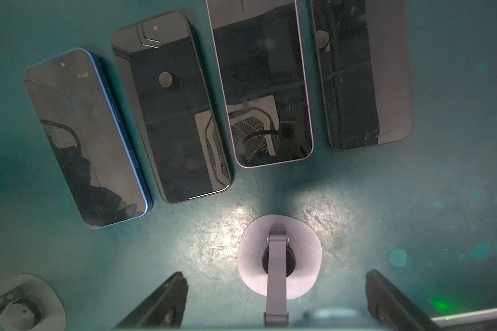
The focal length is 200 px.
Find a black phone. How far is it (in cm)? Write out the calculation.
Pixel: (359, 28)
Opposite edges: (320, 75), (408, 68)
Size in the image = √((408 - 320)² + (75 - 68)²) = 88 px
Physical size ≈ 7.1 cm
Distance = focal length · physical size / size in the image = 200 · 7.1 / 88 = 16.1 cm
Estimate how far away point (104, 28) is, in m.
0.176
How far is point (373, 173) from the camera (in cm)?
17.9
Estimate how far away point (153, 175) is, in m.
0.192
